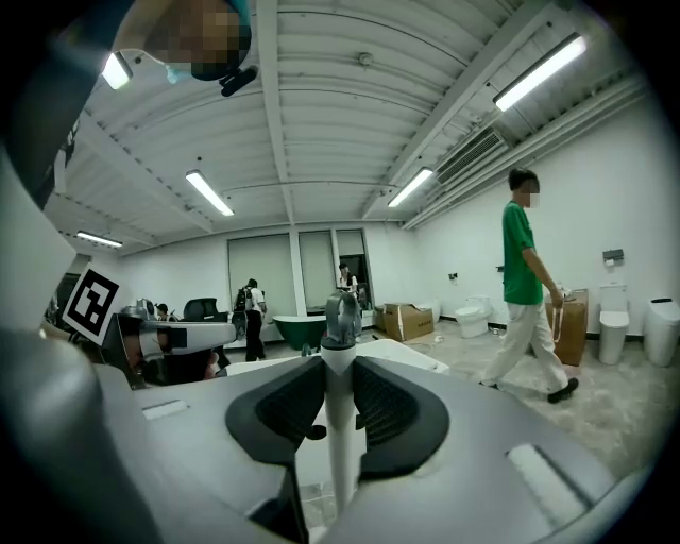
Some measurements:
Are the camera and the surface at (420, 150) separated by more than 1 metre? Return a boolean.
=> True
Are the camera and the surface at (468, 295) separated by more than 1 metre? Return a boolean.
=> True
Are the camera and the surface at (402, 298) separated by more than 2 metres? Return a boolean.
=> True
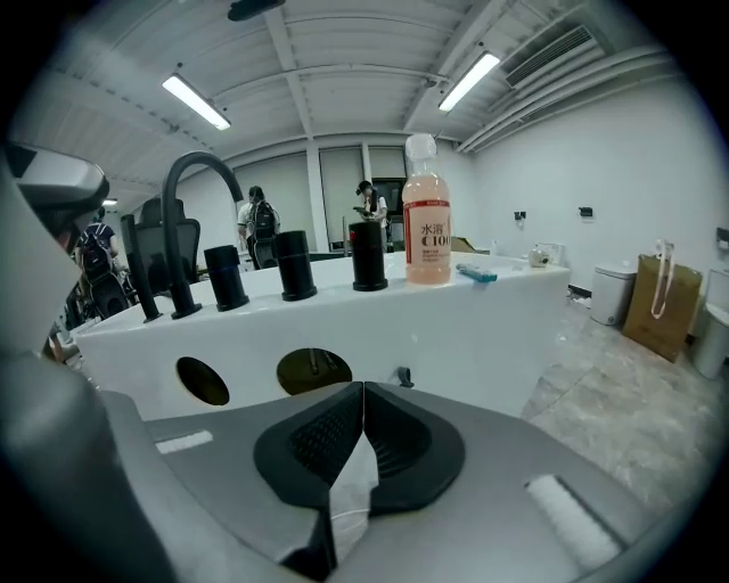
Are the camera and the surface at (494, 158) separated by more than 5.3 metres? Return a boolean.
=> False
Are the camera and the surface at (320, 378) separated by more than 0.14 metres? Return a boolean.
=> True
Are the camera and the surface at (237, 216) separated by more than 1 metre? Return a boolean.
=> True
